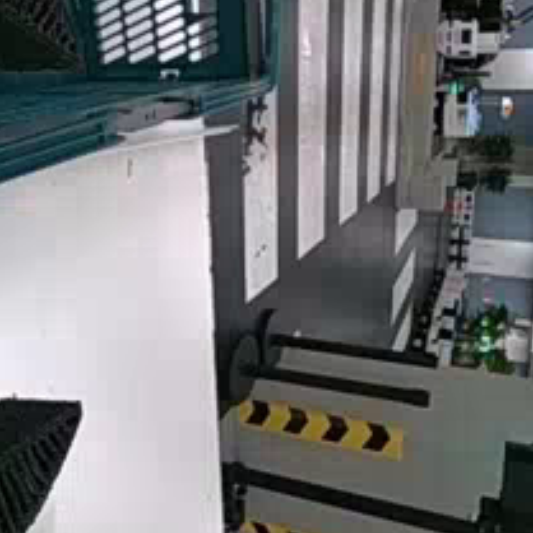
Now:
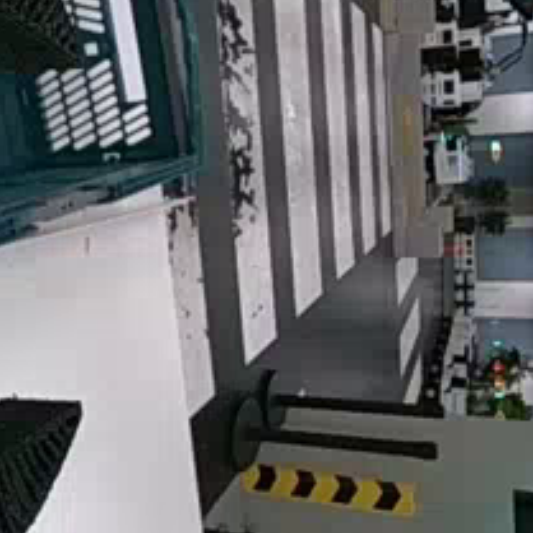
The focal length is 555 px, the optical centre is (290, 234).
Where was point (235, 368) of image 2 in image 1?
[236, 305]
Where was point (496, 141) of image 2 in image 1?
[507, 97]
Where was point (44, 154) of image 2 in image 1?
[95, 66]
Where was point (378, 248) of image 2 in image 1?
[381, 197]
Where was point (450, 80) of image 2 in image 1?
[467, 29]
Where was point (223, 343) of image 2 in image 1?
[225, 280]
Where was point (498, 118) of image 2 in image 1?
[511, 73]
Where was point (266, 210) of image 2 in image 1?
[276, 149]
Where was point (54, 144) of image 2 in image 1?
[107, 55]
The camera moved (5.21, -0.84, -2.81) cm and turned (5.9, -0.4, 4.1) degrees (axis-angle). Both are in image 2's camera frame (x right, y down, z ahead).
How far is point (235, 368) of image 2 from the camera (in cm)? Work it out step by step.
Same point in image 1: (236, 305)
Lens distortion: small
Without the rotation = (236, 305) rotated by (-5.9, 0.4, -4.1) degrees = (246, 368)
Parallax in x = 246 - 235 = 11 px
Pixels from centre = 246 - 290 = -44 px
Depth = (focal length * move right - pixels from centre * move ahead) / parallax = (555 * 5.21 - (-44) * (-2.81)) / 11 = (2891.55 - 123.64) / 11 = 2767.91 / 11 = 251.6 cm
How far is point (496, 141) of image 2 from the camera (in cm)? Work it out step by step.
Same point in image 1: (507, 97)
Lens distortion: small
Without the rotation = (507, 97) rotated by (-5.9, 0.4, -4.1) degrees = (499, 141)
Parallax in x = 499 - 496 = 3 px, too small to triangulate
Estimated depth ≈ 1344.8 cm
